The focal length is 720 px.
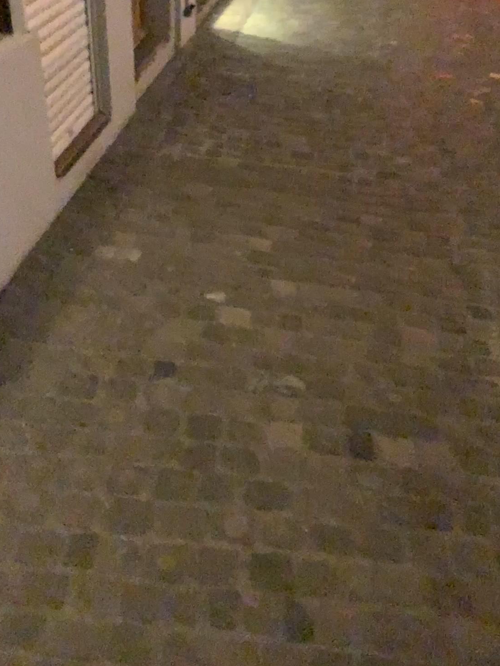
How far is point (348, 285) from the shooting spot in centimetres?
254

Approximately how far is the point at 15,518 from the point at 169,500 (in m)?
0.33

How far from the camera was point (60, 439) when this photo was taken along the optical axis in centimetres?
178

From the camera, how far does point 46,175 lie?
8.53 ft

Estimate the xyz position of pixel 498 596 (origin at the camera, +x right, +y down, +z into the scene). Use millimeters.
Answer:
(525, 557, 1528)

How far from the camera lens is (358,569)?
61.1 inches

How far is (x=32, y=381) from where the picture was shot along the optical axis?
1.95m

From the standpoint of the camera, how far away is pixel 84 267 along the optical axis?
2.46 metres

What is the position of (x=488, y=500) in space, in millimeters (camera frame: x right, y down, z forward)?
(578, 407, 1752)

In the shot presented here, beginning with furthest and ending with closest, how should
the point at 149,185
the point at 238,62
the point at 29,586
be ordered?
the point at 238,62, the point at 149,185, the point at 29,586

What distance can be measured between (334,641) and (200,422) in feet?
2.18

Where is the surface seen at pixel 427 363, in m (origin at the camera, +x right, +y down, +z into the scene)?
(0.54, 0.09, 2.19)

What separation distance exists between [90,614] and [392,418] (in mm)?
944

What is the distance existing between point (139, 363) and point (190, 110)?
2.26 meters

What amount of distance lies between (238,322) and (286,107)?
87.7 inches

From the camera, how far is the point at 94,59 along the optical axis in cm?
313

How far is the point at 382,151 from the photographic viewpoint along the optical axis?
3.66m

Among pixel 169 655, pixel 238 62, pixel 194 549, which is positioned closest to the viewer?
pixel 169 655

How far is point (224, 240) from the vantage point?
2.73 metres

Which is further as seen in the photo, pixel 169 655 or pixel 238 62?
pixel 238 62

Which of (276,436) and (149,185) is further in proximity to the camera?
(149,185)

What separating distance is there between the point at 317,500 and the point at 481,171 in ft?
8.00

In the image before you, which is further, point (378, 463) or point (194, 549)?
point (378, 463)
